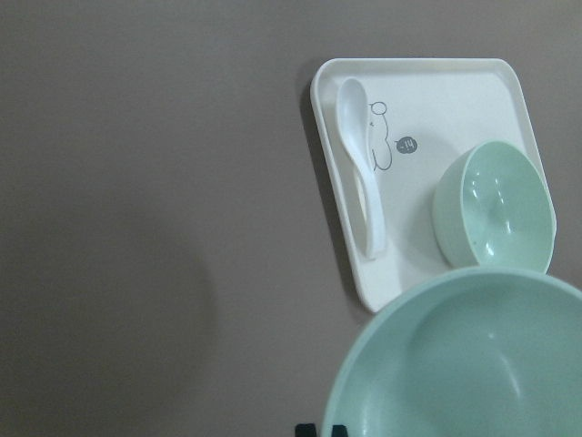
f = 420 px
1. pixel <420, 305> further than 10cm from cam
Yes
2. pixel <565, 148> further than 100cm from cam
No
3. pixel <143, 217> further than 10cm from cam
Yes
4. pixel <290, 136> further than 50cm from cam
No
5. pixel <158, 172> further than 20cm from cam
Yes
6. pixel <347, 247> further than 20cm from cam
Yes
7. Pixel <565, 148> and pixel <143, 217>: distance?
55.3cm
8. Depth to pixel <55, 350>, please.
23.2cm
